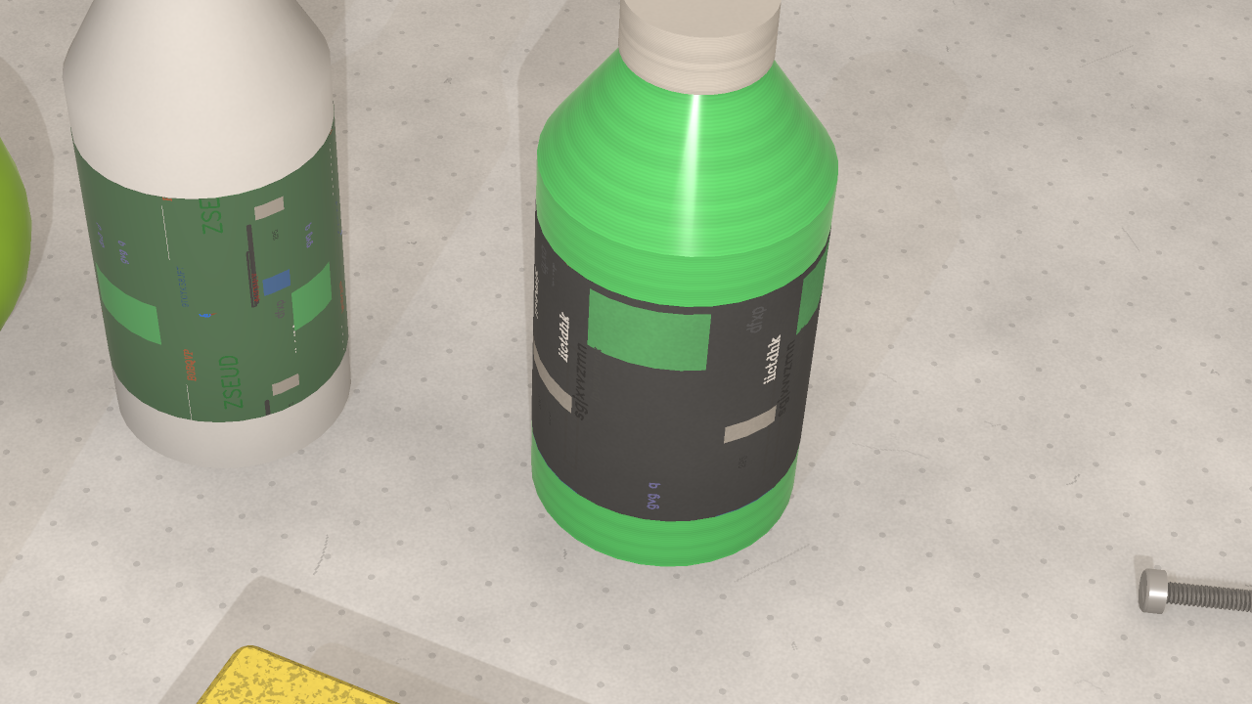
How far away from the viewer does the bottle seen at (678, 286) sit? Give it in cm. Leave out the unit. 41.5
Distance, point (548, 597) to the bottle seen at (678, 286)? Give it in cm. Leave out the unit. 8.7
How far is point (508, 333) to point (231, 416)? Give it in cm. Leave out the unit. 7.7
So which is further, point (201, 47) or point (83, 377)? point (83, 377)
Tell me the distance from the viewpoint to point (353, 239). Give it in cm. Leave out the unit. 54.6
